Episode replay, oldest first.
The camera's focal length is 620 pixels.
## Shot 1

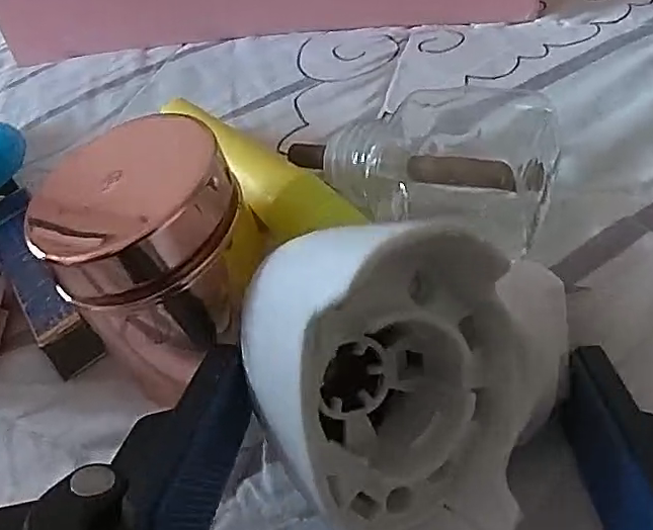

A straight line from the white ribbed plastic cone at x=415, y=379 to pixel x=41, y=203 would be 8.5cm long.
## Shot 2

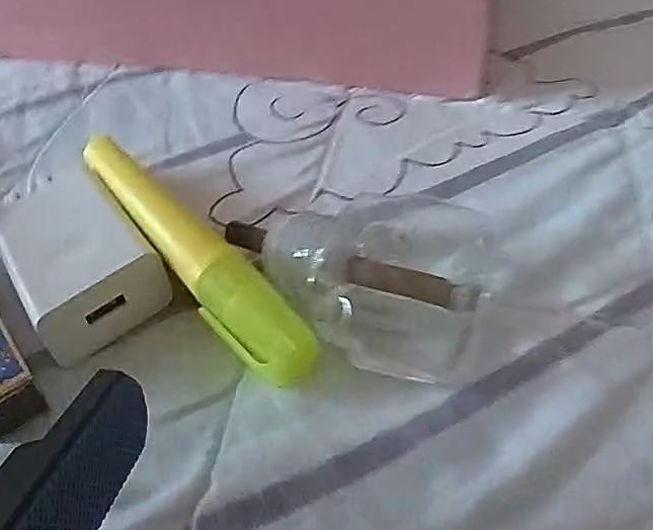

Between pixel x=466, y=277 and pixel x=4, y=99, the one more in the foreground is pixel x=466, y=277.
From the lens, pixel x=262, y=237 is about 17.6cm away.
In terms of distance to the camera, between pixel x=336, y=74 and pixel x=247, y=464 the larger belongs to pixel x=336, y=74.
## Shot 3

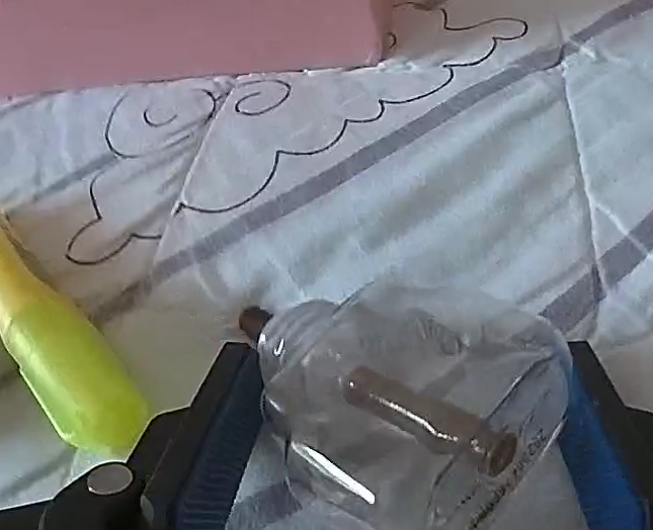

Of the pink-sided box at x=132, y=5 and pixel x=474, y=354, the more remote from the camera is the pink-sided box at x=132, y=5.
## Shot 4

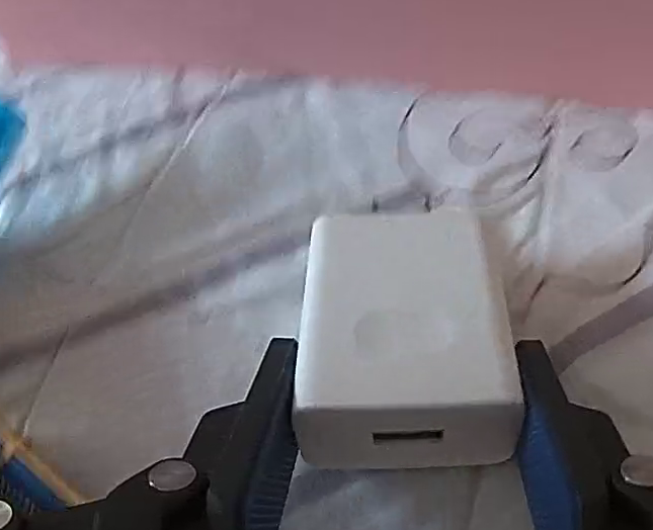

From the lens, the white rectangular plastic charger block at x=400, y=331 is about 10.6cm away.
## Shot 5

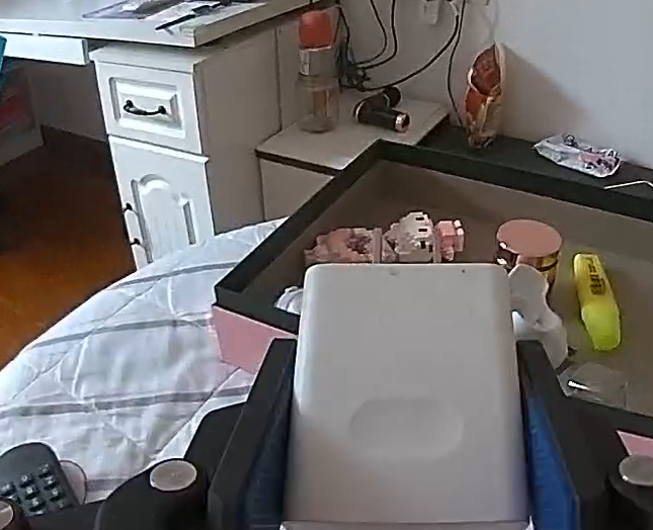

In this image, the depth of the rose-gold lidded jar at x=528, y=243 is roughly 39.1cm.
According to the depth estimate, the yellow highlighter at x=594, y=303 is 39.1cm from the camera.
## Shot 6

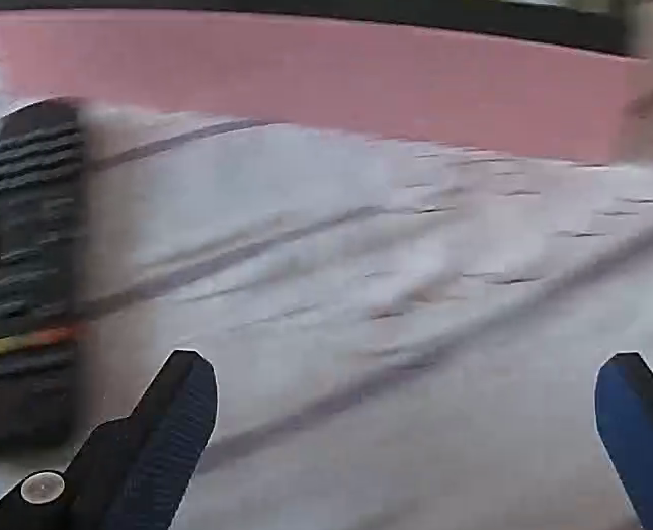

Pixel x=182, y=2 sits 21.4cm from the camera.
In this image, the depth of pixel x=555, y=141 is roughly 20.9cm.
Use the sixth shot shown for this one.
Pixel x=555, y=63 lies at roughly 18.8cm from the camera.
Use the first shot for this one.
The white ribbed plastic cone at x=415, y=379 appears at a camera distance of 9.4cm.
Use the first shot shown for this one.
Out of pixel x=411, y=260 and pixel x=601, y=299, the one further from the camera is pixel x=601, y=299.
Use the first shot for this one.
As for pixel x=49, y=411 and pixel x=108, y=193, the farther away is pixel x=49, y=411.
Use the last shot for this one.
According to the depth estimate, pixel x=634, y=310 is 16.5cm from the camera.
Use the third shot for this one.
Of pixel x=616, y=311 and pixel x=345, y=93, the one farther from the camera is pixel x=345, y=93.
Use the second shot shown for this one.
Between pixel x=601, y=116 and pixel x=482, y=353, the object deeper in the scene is pixel x=601, y=116.
